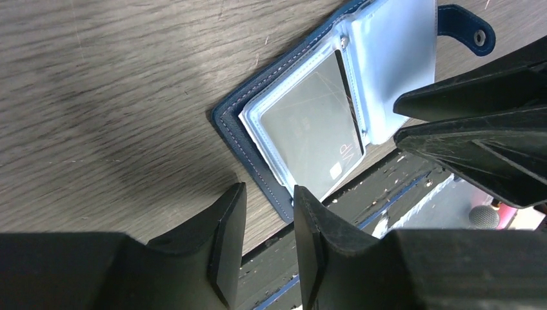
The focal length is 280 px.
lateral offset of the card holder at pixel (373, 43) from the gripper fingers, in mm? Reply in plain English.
The off-center distance of the card holder at pixel (373, 43) from the gripper centerline is 56mm to the right.
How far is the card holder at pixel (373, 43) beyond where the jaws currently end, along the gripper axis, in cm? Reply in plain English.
The card holder at pixel (373, 43) lies ahead of the gripper tips, along the gripper axis, by 5.8cm.
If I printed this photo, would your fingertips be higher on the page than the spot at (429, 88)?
No.
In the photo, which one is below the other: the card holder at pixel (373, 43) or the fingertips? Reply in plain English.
The fingertips appear below the card holder at pixel (373, 43) in the photo.
